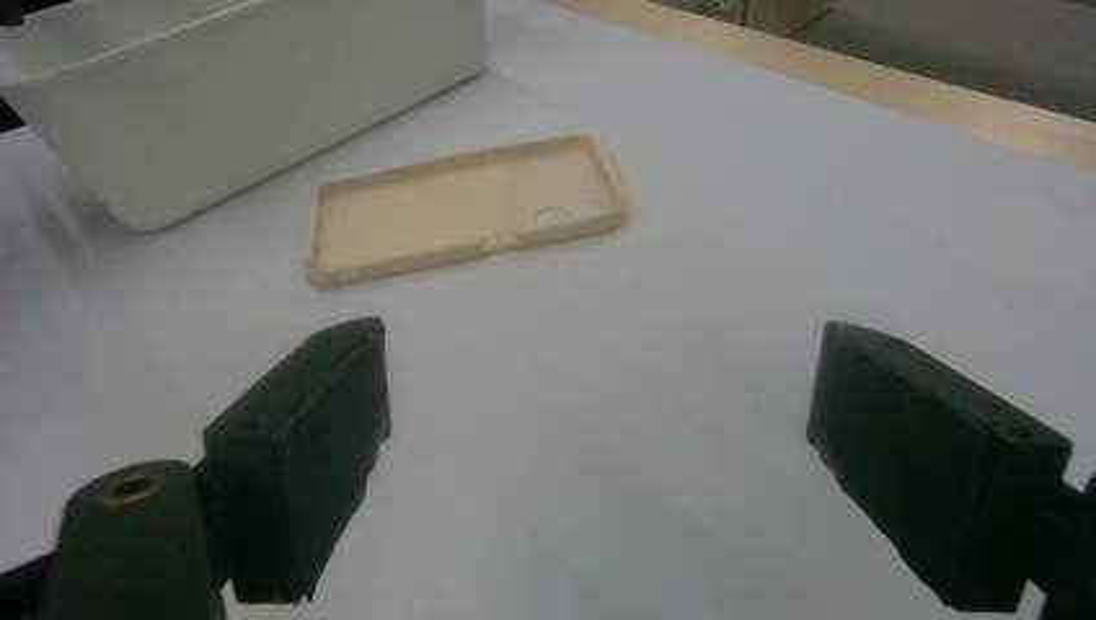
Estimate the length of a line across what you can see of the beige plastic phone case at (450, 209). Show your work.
True size ≈ 16.9 cm
Opposite edges: (312, 238), (615, 176)
Size in pixels = √((615 - 312)² + (238 - 176)²) = 309 px
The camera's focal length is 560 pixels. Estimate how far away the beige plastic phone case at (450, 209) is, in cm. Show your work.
Depth = focal length · true size / size in pixels = 560 · 16.9 / 309 = 30.6 cm
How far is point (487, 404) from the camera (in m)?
0.228
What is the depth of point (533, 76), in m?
0.408
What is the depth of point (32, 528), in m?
0.207
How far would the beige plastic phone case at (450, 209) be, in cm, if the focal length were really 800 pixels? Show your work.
Depth = focal length · true size / size in pixels = 800 · 16.9 / 309 = 43.8 cm
